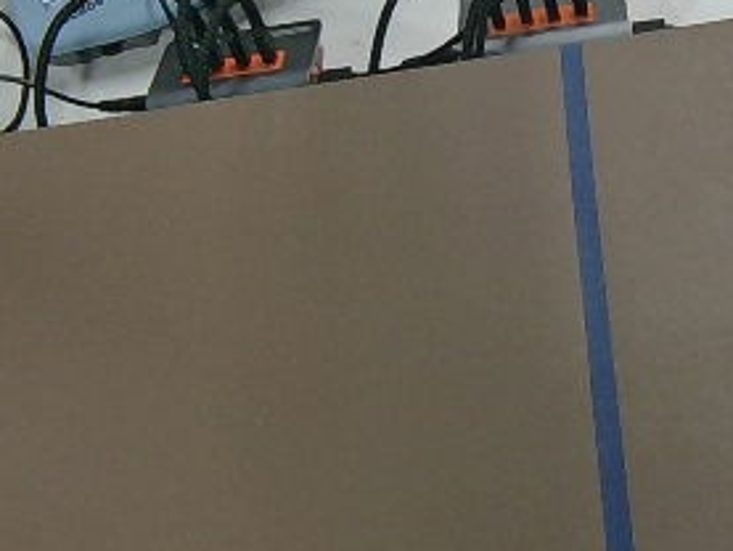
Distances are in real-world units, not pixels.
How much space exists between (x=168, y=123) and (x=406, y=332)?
0.163m

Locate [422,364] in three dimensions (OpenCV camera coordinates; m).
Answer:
(0.023, 0.036, 0.496)

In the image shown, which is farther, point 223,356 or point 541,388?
point 223,356

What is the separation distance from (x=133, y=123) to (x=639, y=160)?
0.781 ft

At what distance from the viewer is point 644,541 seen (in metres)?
0.442

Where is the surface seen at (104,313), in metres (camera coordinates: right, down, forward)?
(-0.111, 0.016, 0.548)

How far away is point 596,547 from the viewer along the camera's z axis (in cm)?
44.6

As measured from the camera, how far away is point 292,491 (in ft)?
1.603

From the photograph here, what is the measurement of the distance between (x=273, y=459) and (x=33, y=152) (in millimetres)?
203

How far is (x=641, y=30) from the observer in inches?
24.82

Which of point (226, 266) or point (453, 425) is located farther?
point (226, 266)

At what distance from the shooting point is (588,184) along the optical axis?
1.674 ft

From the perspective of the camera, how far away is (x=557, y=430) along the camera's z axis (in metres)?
0.469

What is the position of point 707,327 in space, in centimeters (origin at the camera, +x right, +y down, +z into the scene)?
(13.3, 2.1, 46.9)

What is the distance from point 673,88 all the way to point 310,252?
0.566ft

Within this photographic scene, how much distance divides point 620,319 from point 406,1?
300mm

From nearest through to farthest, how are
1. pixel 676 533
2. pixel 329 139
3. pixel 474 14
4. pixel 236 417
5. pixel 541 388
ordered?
1. pixel 676 533
2. pixel 541 388
3. pixel 236 417
4. pixel 329 139
5. pixel 474 14

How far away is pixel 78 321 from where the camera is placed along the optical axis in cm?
54.9

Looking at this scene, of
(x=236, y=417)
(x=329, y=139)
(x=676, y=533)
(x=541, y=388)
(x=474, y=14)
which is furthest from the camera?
(x=474, y=14)

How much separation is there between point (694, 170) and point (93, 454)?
27.2cm

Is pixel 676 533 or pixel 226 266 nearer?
pixel 676 533

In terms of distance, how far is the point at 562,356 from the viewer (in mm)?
481

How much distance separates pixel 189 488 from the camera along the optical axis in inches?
19.73
